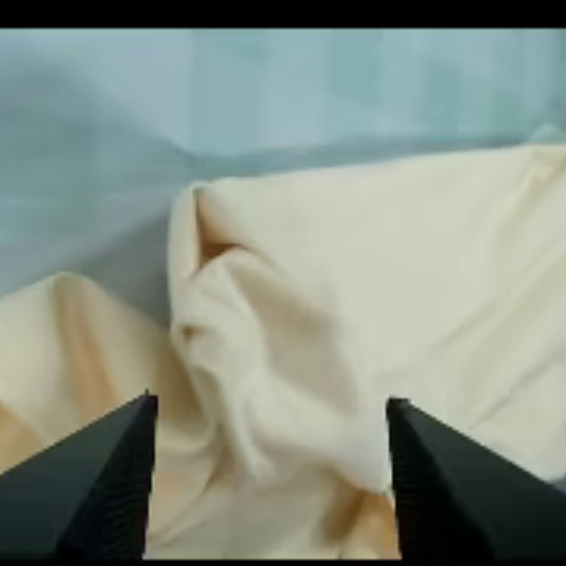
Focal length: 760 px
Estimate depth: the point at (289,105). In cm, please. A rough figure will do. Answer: 31
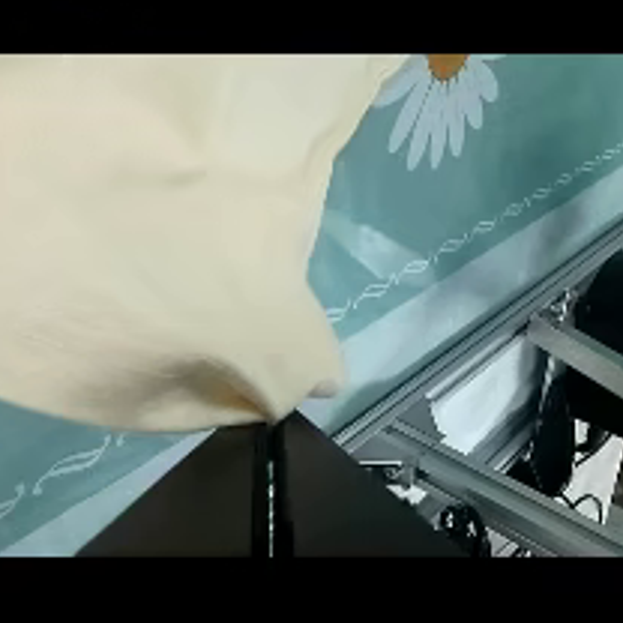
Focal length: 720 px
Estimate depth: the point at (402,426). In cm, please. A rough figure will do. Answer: 39
